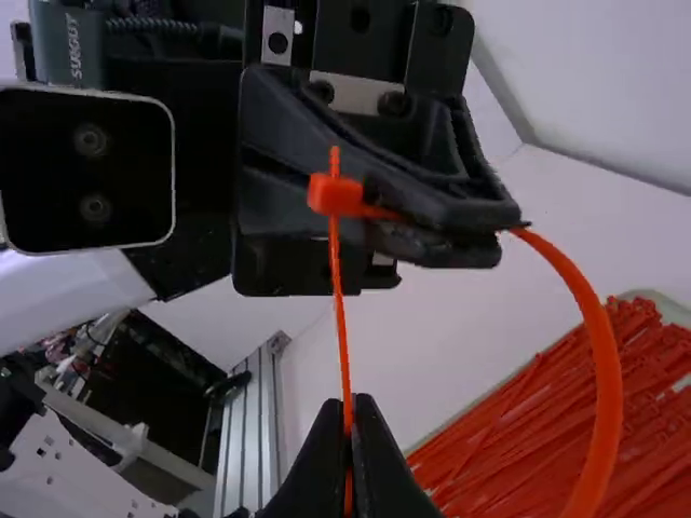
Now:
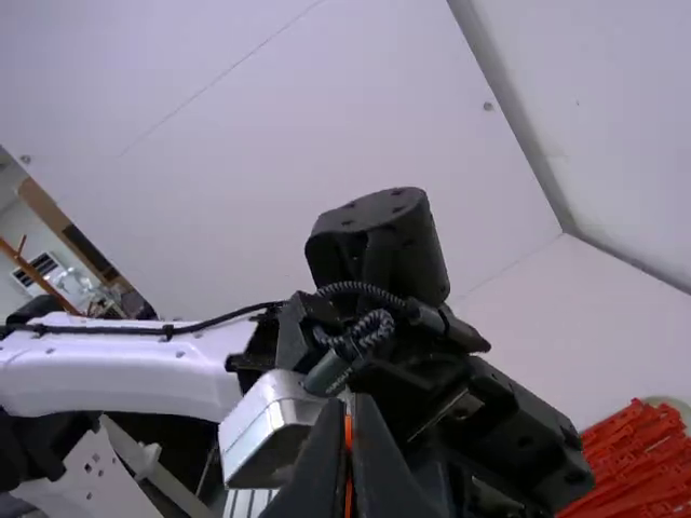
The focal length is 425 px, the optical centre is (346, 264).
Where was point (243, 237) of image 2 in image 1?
hidden
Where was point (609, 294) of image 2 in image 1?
[575, 197]
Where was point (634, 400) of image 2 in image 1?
[610, 298]
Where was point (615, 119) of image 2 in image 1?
[566, 0]
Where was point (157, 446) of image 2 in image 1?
[143, 425]
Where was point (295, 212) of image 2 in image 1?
hidden
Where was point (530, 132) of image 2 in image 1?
[477, 37]
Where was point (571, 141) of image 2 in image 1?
[521, 39]
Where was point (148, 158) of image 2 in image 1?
hidden
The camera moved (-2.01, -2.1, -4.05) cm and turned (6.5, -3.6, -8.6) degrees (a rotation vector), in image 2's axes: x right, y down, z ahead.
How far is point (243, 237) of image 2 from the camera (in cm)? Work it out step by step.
Same point in image 1: hidden, so can't triangulate
Estimated depth ≈ 81.0 cm
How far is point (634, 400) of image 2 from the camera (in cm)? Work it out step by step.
Same point in image 1: (610, 298)
Lens distortion: small
Corrected for the turn = (610, 298) rotated by (-6.5, 3.6, 8.6) degrees = (642, 394)
Disparity in x = 642 - 634 = 8 px, too small to triangulate
Estimated depth ≈ 48.2 cm
